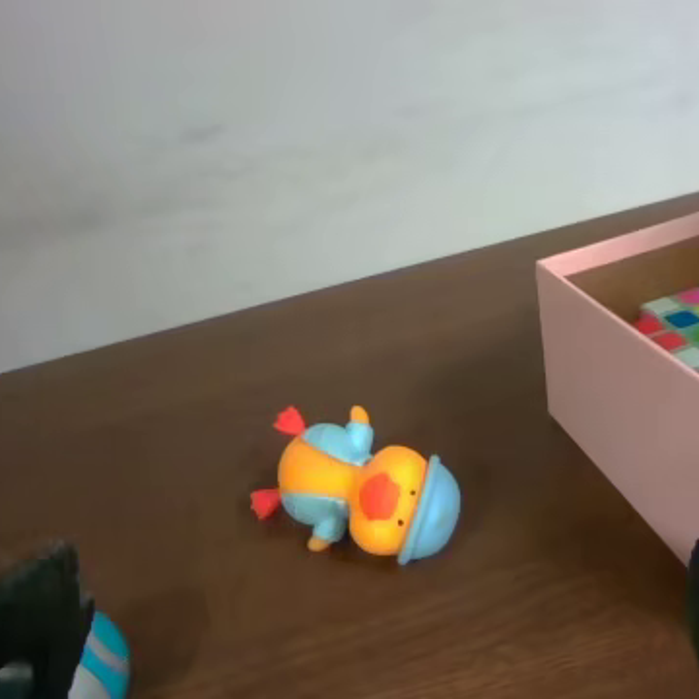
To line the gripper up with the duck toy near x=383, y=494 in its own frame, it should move 0.4 centimetres left and 11.5 centimetres down.
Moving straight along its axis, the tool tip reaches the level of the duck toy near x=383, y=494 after 16.2 centimetres.
